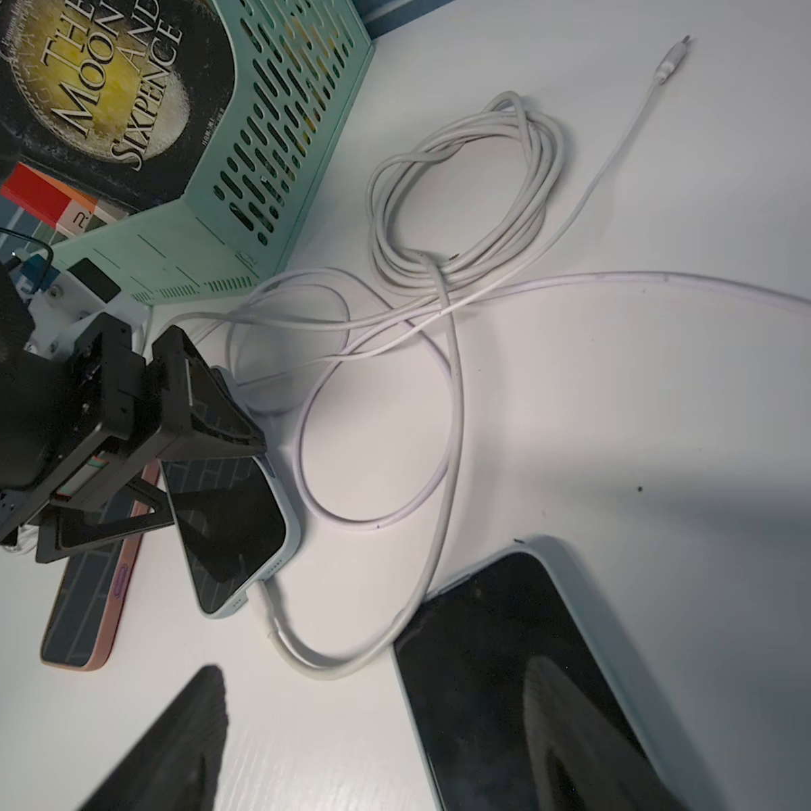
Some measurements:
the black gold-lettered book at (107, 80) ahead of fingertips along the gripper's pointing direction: 316 mm
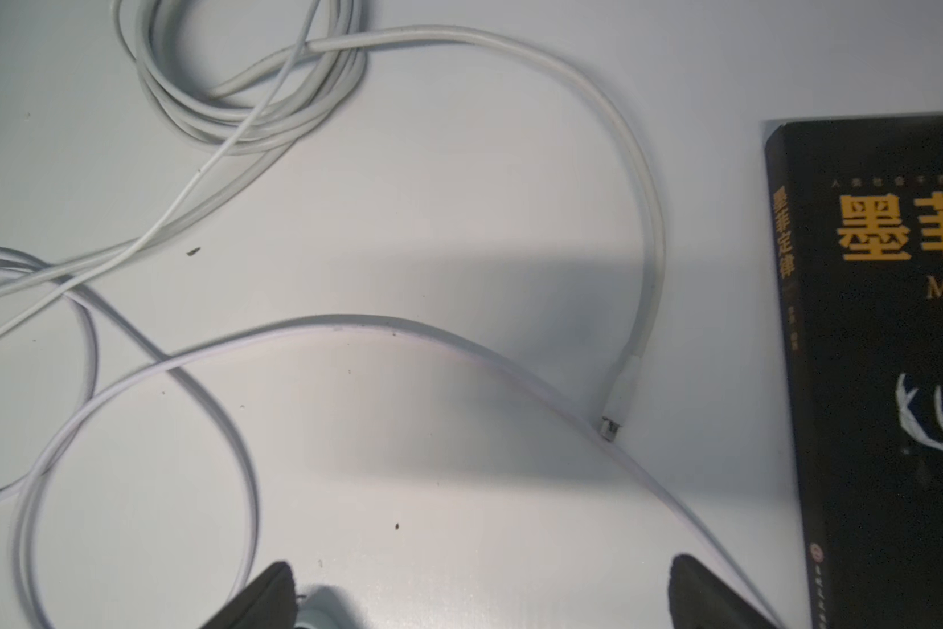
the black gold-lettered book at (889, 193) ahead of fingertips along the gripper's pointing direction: 115 mm
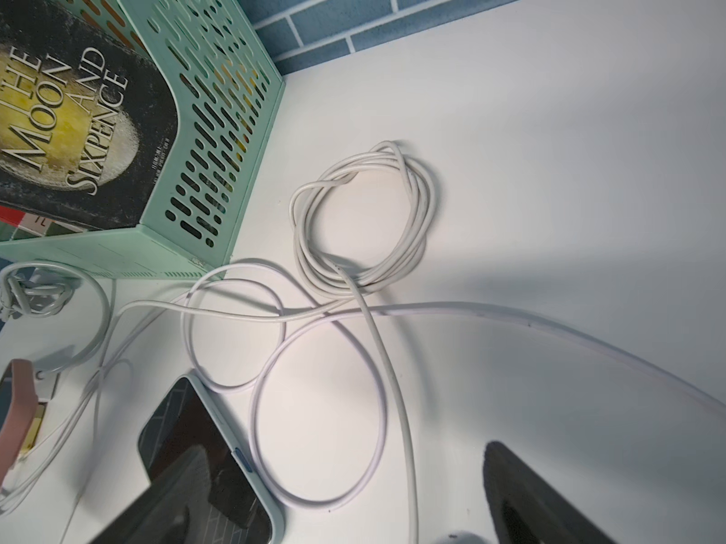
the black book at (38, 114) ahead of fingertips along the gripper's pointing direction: 197 mm
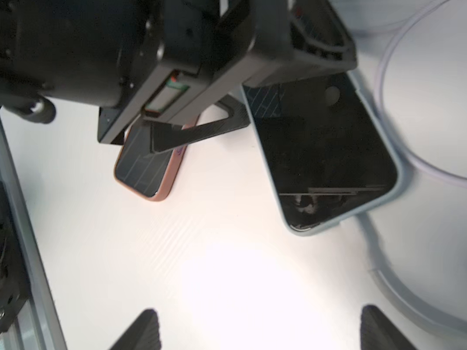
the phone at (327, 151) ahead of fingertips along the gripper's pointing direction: 95 mm
